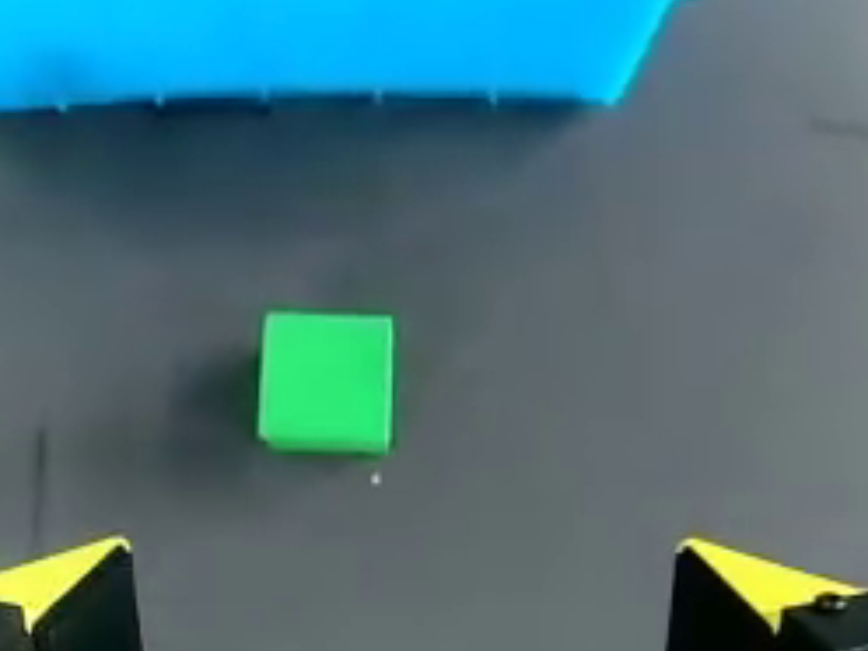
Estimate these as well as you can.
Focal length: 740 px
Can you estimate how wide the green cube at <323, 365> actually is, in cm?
About 3.0 centimeters, judging by the image.
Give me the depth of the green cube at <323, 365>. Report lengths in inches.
Close to 6.6 inches.
